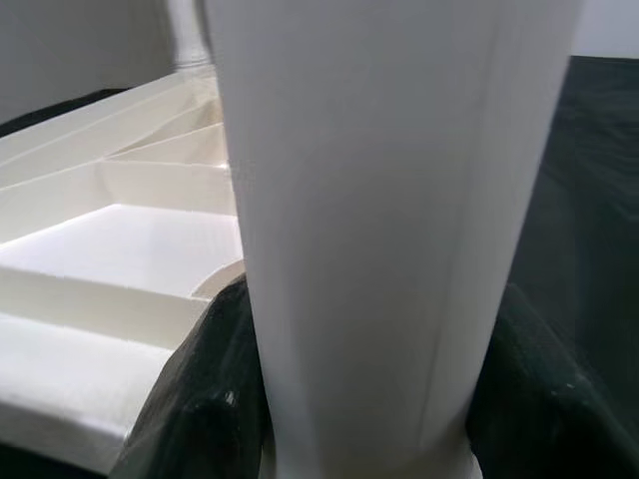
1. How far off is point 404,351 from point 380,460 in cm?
~2.2 cm
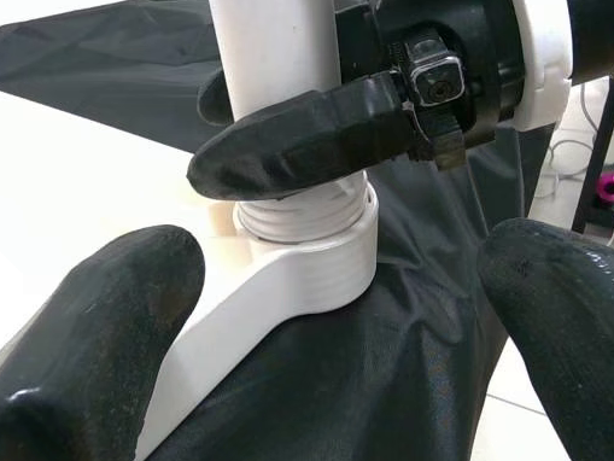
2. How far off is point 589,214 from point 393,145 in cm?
~106.5 cm
